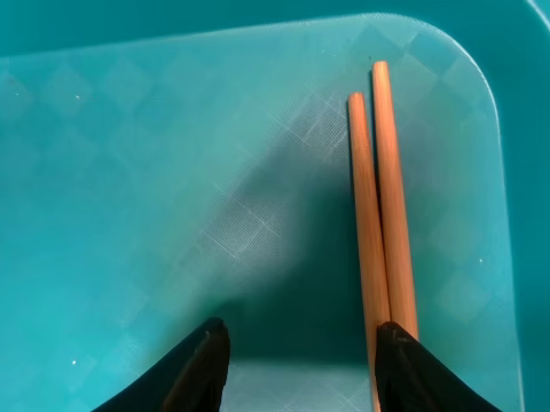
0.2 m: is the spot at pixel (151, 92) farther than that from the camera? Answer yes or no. no
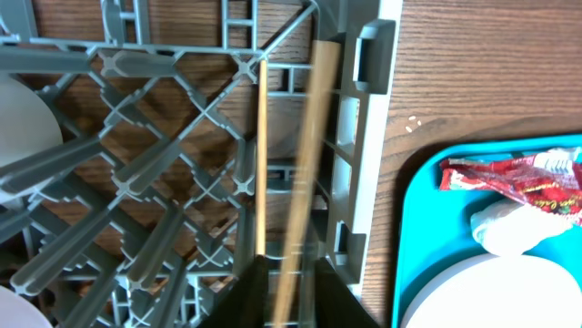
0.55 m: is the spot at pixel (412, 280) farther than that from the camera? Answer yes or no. no
